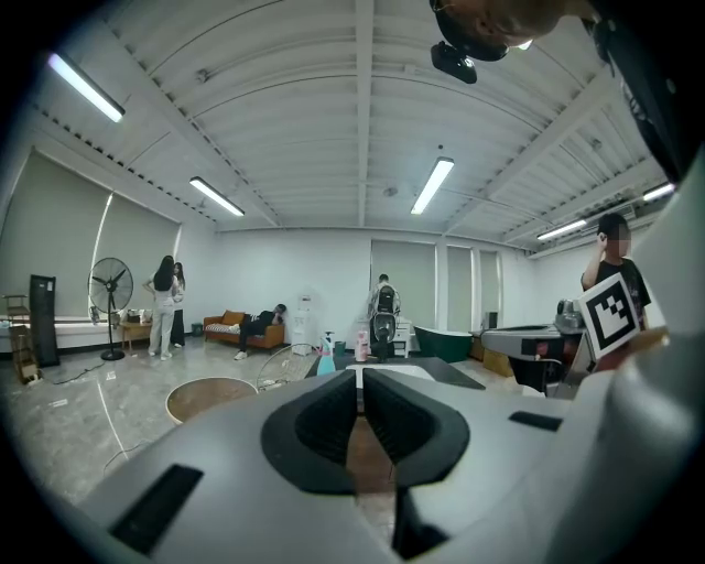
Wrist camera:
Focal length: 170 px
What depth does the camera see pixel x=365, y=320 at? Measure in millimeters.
Pixel x=365, y=320 appears at a camera distance of 2927mm.

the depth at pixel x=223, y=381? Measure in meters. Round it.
In camera coordinates, pixel x=223, y=381 has a depth of 0.93m.

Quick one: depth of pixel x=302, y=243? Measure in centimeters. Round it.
Measured from the camera, pixel x=302, y=243 is 345cm away.

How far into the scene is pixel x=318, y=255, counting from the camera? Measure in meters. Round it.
The range from the camera to pixel x=318, y=255 is 3.42m.

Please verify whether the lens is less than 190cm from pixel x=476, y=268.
nope

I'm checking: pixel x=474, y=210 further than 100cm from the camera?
yep

